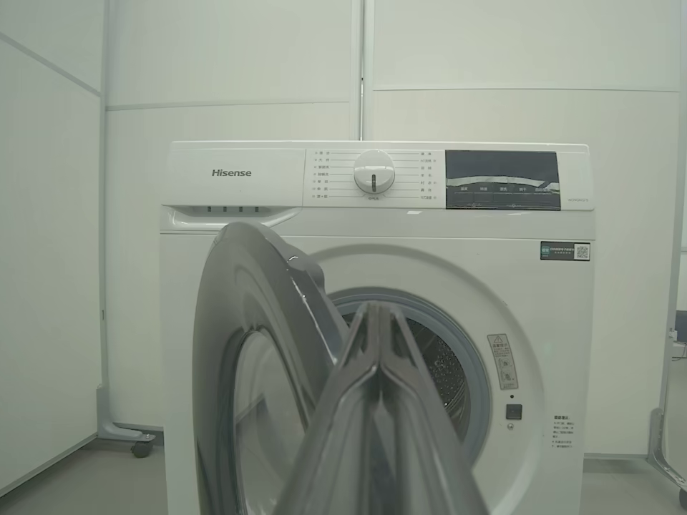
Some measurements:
Operator: Is the surface at (643, 392) more than 40cm from where the picture was taken?
A. No
B. Yes
Robot: B
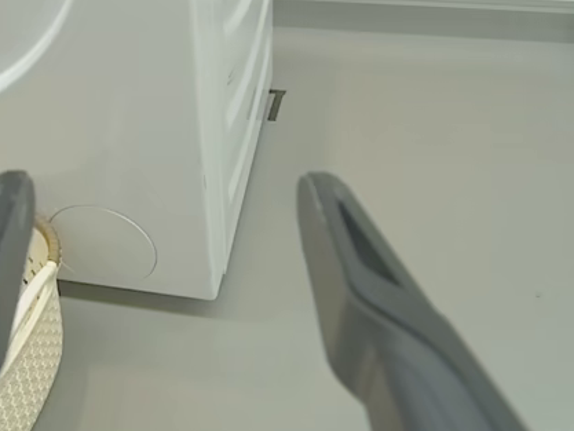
Operator: Is the surface at (94, 99) more than 110cm from where the picture was taken?
A. No
B. Yes
Robot: A
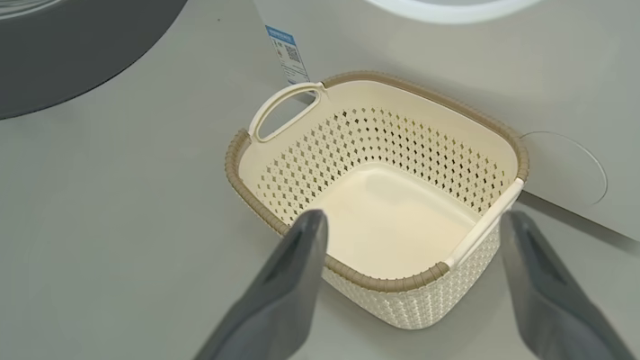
Operator: Is the surface at (288, 140) more than 40cm from where the picture was taken?
A. Yes
B. No
Robot: A
